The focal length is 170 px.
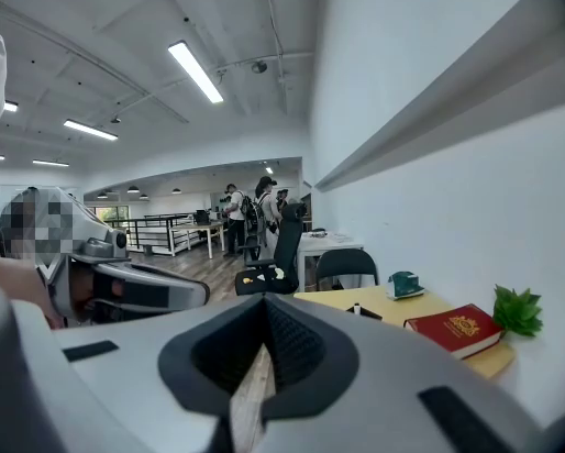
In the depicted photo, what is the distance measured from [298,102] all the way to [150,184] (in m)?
5.20

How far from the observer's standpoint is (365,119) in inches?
32.22

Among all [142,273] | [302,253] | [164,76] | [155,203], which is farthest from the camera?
[155,203]

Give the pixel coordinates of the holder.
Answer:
(363, 311)

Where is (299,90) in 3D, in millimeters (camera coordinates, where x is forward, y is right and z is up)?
(2397, 353, 2371)

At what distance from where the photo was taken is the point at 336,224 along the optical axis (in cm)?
229.9

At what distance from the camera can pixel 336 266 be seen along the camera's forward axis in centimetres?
119.7

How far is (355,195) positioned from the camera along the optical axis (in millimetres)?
1544

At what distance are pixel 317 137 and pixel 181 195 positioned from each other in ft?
14.37

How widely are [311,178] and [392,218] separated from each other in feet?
8.39

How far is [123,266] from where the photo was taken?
0.401ft

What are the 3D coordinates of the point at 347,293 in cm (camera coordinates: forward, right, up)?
(74.4, 30.8, -31.2)

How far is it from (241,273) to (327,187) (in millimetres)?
1961

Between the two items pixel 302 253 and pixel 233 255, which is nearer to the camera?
pixel 302 253

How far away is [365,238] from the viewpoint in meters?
1.39

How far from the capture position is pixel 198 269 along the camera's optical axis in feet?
9.83

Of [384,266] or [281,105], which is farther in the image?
[281,105]

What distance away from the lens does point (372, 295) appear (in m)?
0.69
